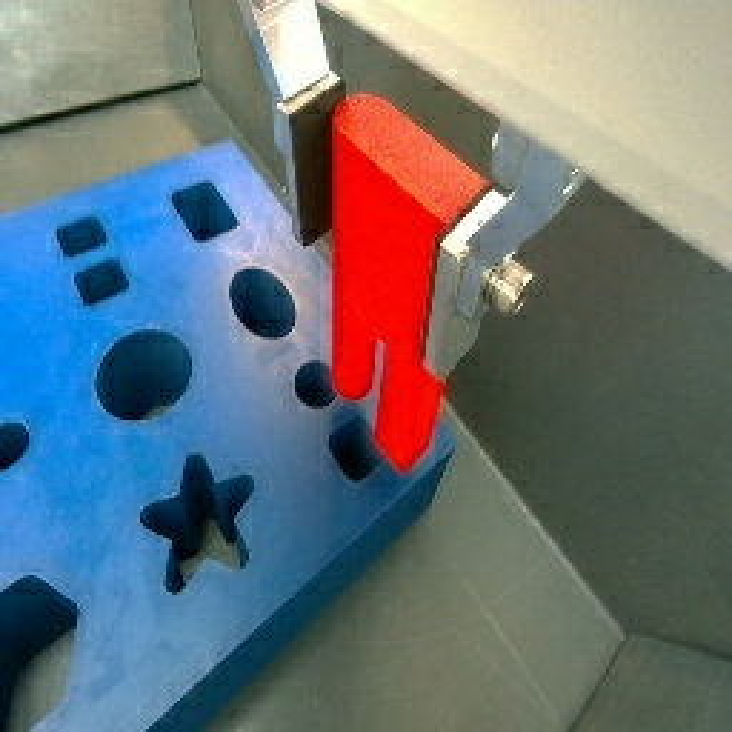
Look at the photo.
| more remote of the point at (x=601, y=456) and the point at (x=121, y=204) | The point at (x=121, y=204) |
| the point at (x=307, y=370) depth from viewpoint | 23 cm |
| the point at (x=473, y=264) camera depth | 11 cm |
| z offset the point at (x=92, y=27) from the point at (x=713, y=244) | 33 cm |
